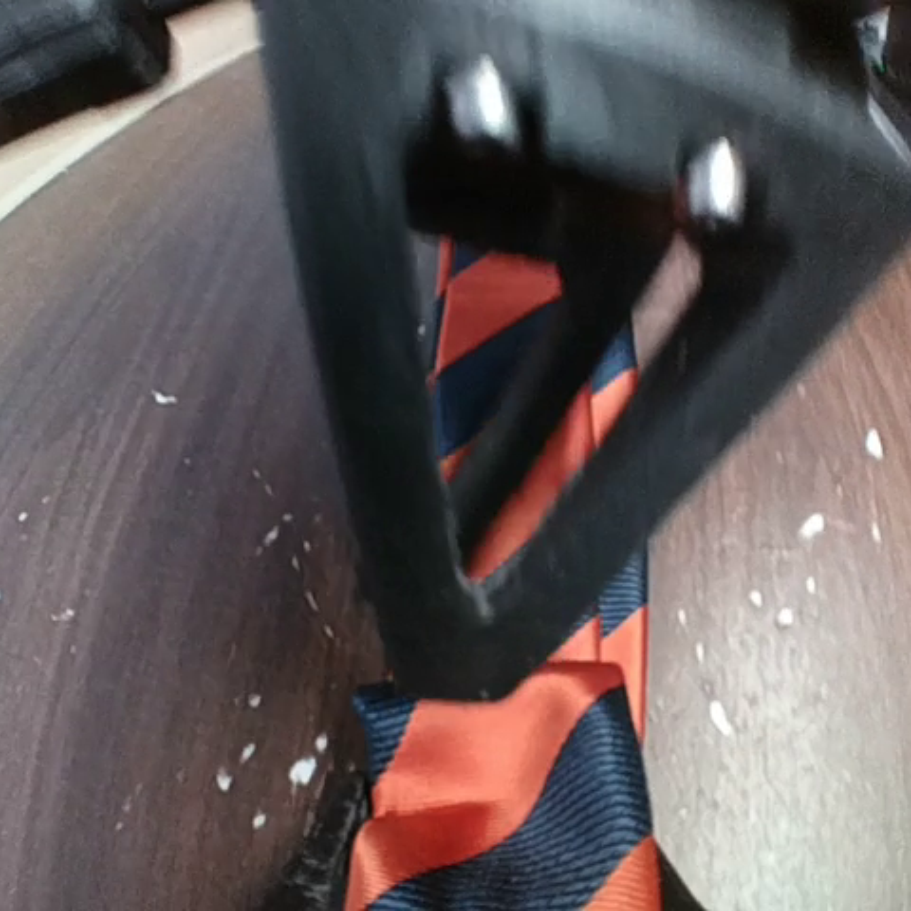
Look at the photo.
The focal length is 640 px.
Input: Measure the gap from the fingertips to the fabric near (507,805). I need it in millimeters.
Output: Roughly 22 millimeters.
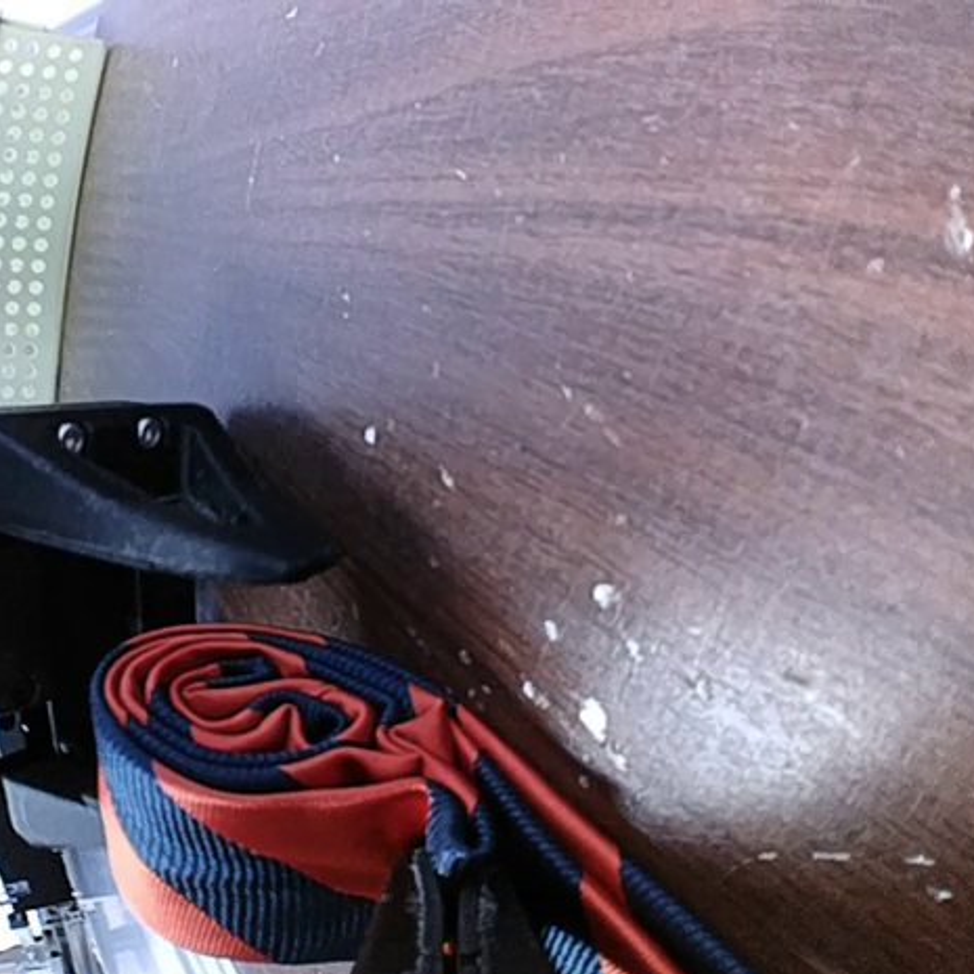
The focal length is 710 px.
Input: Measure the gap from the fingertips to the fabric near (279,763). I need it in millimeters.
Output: Roughly 31 millimeters.
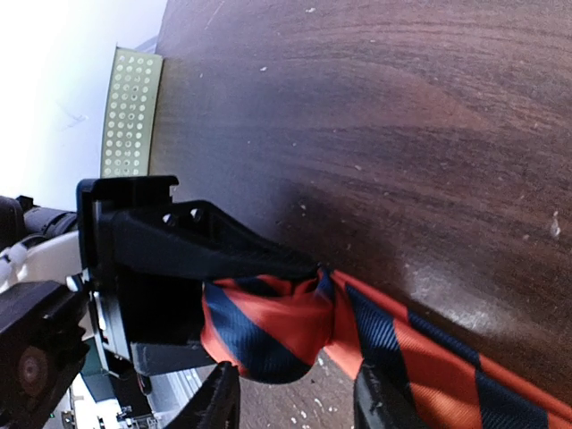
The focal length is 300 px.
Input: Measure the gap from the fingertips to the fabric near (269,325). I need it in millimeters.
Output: Roughly 20 millimeters.
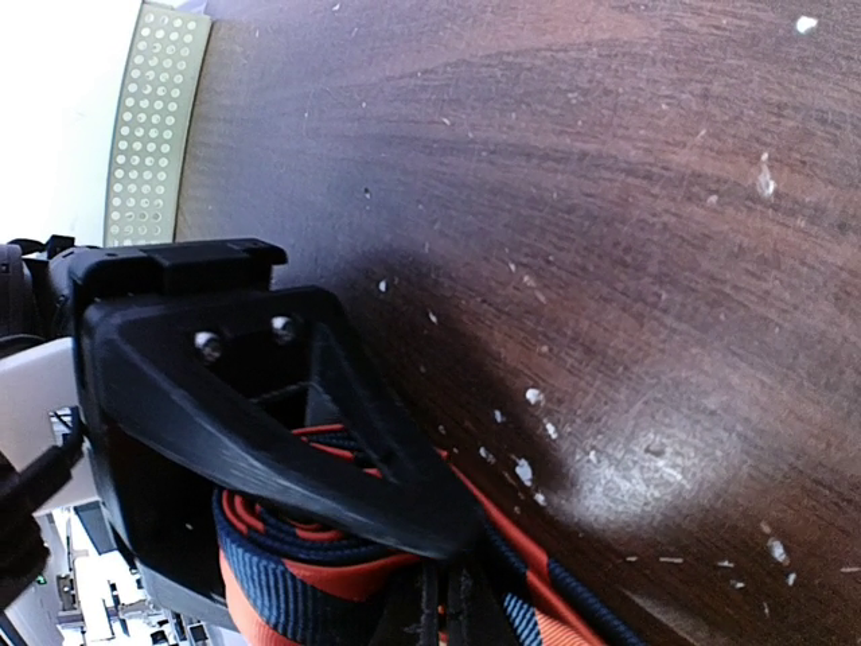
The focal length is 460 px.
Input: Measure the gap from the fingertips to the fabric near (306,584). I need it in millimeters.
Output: Roughly 35 millimeters.
